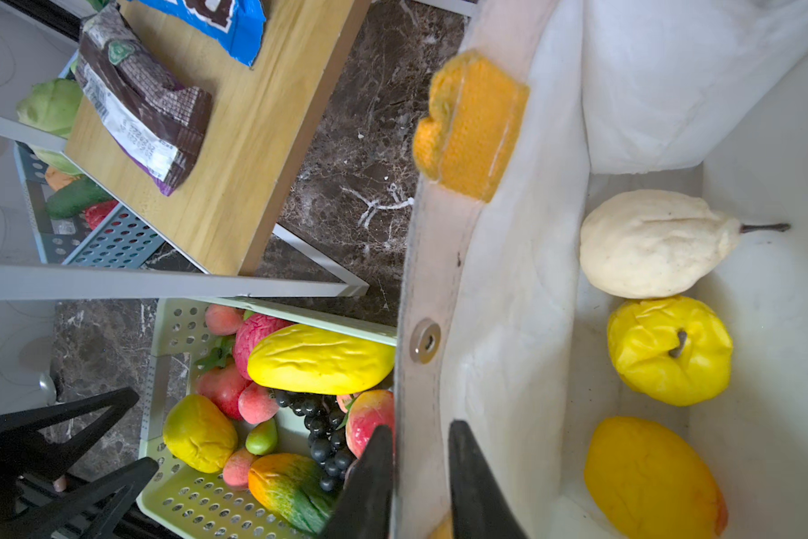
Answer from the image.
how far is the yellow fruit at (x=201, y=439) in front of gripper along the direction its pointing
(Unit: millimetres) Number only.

129

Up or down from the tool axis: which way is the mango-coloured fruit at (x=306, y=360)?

down

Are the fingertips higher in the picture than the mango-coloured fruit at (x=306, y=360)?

No.

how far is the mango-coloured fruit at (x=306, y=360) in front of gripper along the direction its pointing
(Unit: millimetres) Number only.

123

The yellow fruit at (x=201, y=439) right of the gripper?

No.

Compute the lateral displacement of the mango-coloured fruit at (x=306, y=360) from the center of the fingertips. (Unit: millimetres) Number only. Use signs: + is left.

89

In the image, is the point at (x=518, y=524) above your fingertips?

No.

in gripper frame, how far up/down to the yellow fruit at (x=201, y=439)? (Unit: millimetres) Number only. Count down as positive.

180

